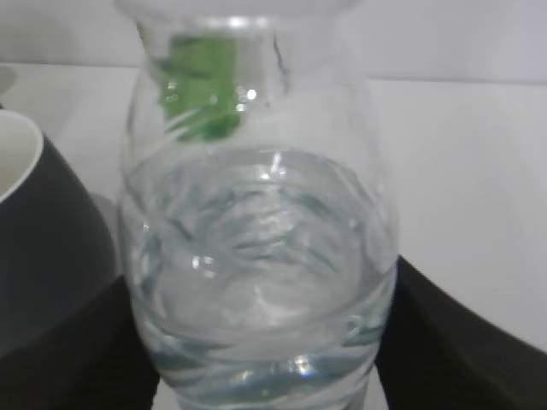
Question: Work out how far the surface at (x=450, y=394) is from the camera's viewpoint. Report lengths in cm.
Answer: The camera is 6.7 cm from the surface at (x=450, y=394).

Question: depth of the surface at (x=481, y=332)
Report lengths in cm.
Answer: 7.5 cm, roughly.

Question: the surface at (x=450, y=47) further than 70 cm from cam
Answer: No

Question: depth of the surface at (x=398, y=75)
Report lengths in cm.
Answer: 35.6 cm.

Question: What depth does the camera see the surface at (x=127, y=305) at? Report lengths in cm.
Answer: Roughly 8.7 cm from the viewpoint.

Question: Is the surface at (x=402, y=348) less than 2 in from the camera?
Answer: No

